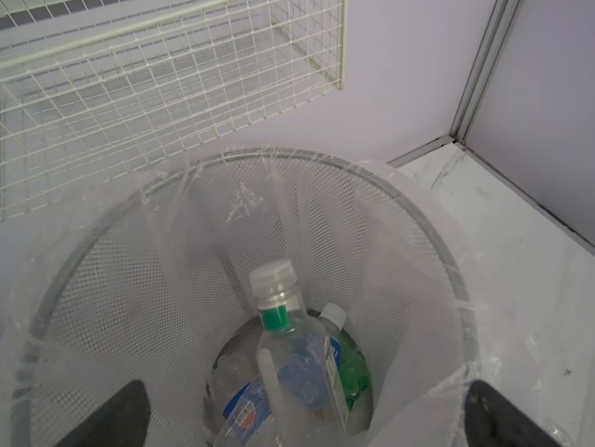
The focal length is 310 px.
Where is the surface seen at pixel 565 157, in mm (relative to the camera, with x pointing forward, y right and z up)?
(543, 483, 112)

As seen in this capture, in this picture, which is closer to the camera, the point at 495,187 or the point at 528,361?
the point at 528,361

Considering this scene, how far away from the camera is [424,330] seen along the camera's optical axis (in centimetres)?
20.4

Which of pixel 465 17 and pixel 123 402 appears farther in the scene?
pixel 465 17

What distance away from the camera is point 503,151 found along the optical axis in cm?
64.6

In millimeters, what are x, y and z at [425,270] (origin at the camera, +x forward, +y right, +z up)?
(205, 86, -29)

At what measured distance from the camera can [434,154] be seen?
660mm

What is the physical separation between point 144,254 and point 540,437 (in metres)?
0.26

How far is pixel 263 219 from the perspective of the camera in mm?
303

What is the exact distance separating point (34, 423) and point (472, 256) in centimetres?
25.8

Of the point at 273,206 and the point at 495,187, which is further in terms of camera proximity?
the point at 495,187

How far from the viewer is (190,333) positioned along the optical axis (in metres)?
0.34

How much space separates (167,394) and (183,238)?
143 millimetres

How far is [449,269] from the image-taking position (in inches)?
7.54

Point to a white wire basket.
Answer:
[115, 69]

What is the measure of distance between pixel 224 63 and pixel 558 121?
0.57 metres

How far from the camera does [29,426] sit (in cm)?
16.6

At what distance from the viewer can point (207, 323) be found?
1.204 ft
